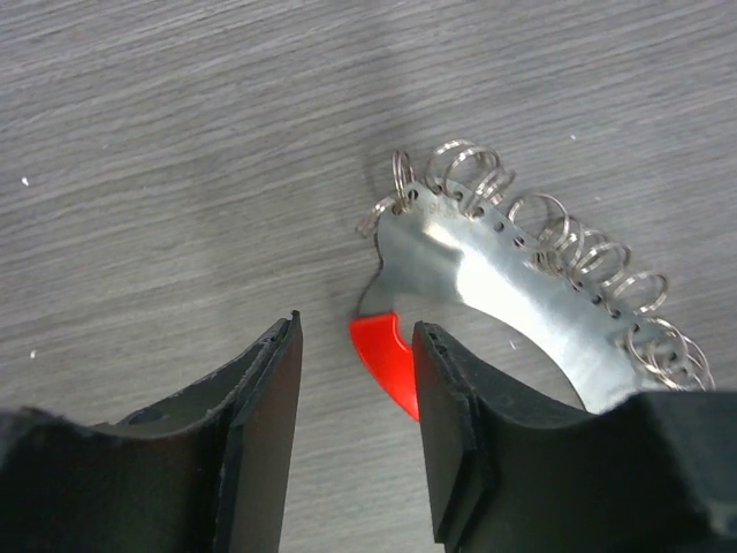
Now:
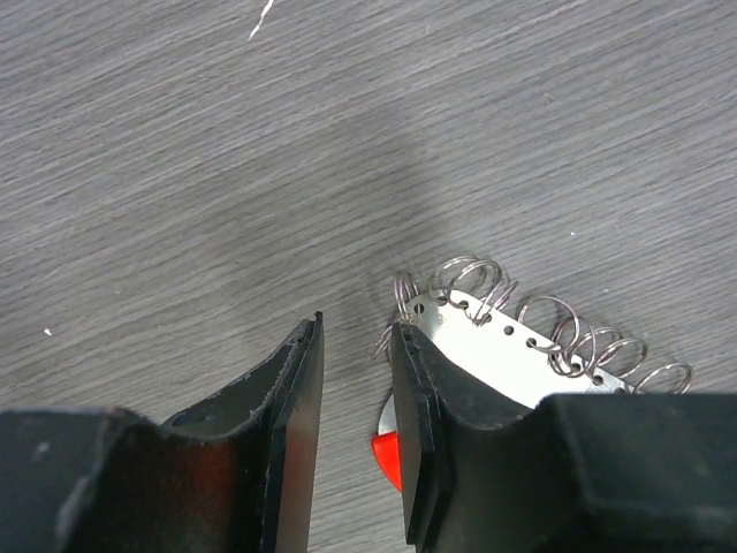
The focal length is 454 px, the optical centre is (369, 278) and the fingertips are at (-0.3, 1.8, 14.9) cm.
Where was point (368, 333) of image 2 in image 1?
[360, 215]
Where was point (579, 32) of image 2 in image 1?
out of view
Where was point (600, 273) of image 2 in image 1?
[594, 181]
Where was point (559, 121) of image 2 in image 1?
[576, 18]
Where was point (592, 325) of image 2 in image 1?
[580, 230]
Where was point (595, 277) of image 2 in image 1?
[589, 184]
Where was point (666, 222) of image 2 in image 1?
[665, 137]
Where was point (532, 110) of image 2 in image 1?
[552, 3]
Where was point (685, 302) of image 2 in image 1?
[671, 218]
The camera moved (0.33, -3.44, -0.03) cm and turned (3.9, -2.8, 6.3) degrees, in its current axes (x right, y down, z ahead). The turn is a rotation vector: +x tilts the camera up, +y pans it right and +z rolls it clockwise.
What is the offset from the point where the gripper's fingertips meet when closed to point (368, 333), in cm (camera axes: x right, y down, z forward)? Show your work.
Match in image 1: (360, 215)
Lens distortion: small
Without the rotation = (360, 215) rotated by (-3.9, 2.8, -6.3) degrees = (377, 246)
Shift in y = 246 - 333 = -87 px
Pixels from centre = 246 - 278 = -32 px
Depth = (focal length · move down - pixels from centre · move ahead) / shift = (454 · (-3.44) - (-32) · (-0.03)) / (-87) = (-1561.76 - 0.96) / (-87) = -1562.72 / (-87) = 18.0 cm
Right of the camera = (x - centre x) · depth / focal length = (368 - 369) · 18.0 / 454 = 0.0 cm
Down from the camera = (y - centre y) · depth / focal length = (333 - 278) · 18.0 / 454 = 2.2 cm
Offset = (right, down, depth) - fingertips = (0.0, 2.2, 18.0) - (-0.3, 1.8, 14.9) = (0.3, 0.4, 3.1) cm
Between the fingers? no
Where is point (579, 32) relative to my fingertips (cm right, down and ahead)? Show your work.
Match in image 1: out of view, so can't triangulate
Estimated depth ≈ 16.8 cm
Right of the camera ≈ 7.9 cm
Down from the camera ≈ -9.2 cm
Offset = (right, down, depth) - fingertips = (7.9, -9.2, 16.8) - (-0.3, 1.8, 14.9) = (8.2, -11.0, 1.9) cm
Between the fingers? no
